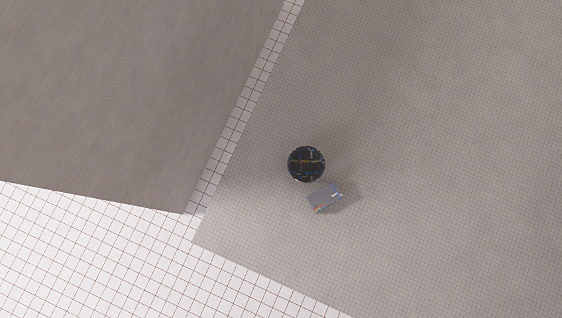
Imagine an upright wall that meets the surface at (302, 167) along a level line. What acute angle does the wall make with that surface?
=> 90 deg
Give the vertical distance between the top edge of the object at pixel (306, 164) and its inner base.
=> 0.038 meters
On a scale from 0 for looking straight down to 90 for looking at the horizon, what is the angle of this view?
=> 11 deg
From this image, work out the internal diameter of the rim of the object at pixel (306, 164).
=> 0.079 meters
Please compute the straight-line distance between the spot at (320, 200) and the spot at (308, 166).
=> 0.085 meters
